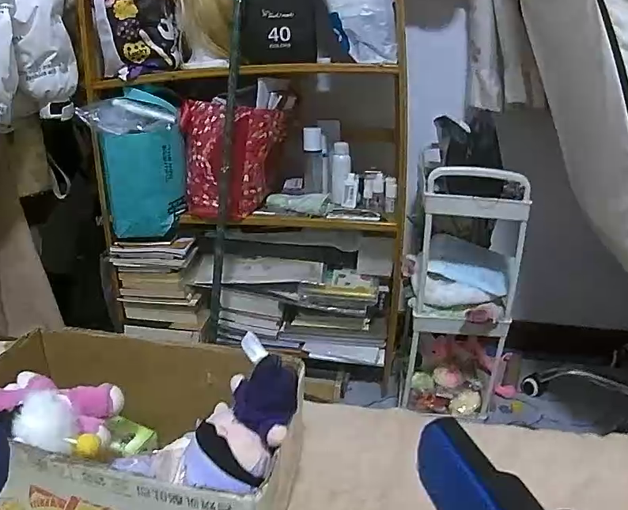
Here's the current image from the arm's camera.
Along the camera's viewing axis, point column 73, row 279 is 1.215 metres out.
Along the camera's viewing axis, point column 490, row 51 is 1.006 metres out.
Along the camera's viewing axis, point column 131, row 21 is 0.911 metres out.
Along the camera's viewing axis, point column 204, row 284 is 1.114 metres out.
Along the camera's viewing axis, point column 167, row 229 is 1.058 metres out.
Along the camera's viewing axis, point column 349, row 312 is 1.117 metres out.
